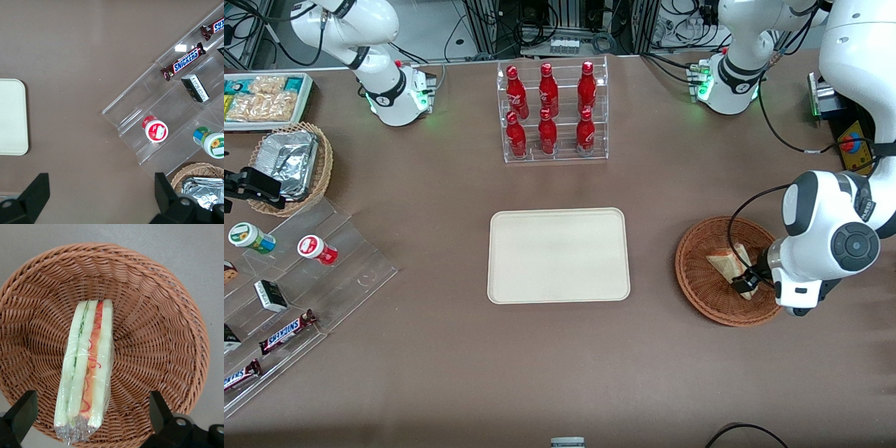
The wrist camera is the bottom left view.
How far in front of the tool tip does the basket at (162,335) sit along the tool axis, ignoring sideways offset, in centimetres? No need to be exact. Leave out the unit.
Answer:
11
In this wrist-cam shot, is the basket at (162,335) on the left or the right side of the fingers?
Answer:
right
